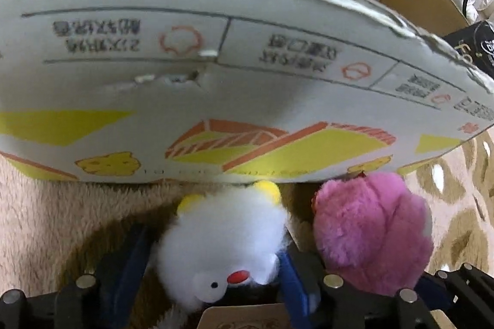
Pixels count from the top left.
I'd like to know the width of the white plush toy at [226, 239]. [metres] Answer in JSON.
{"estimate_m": 0.037}
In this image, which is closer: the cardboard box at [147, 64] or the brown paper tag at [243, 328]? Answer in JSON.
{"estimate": "cardboard box"}
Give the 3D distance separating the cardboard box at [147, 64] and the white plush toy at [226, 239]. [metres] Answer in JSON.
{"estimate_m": 0.068}
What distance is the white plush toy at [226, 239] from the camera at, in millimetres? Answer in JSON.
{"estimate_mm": 94}
